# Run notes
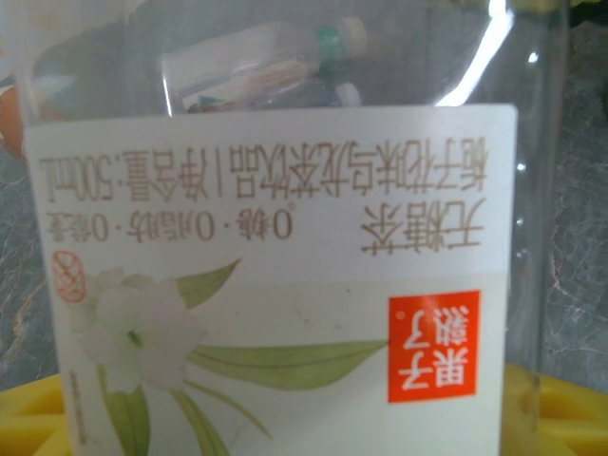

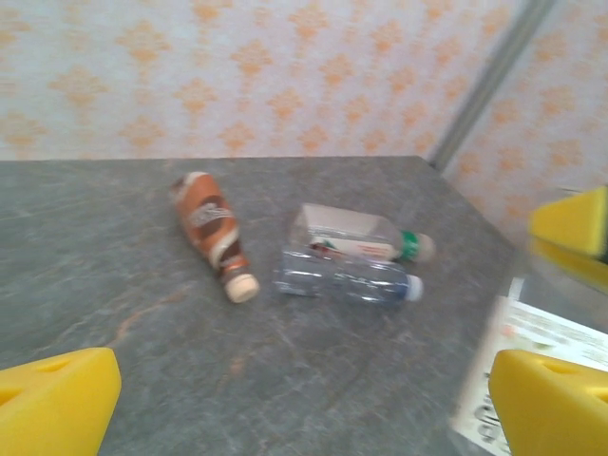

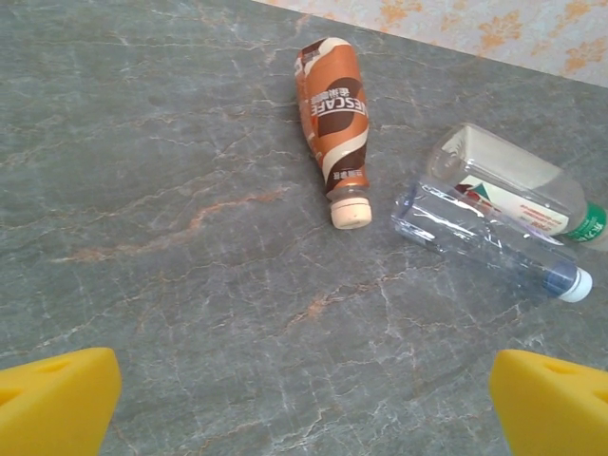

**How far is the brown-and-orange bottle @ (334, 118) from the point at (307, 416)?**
23 centimeters

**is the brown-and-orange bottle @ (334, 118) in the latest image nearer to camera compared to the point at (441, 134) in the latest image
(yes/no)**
yes

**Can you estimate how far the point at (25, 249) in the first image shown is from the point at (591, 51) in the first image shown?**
60 centimeters

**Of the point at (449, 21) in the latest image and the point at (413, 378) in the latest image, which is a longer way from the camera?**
the point at (449, 21) in the latest image

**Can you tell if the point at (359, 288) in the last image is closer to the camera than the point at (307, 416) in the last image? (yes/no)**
no

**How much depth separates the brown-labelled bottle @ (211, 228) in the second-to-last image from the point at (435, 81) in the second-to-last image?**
28 centimeters

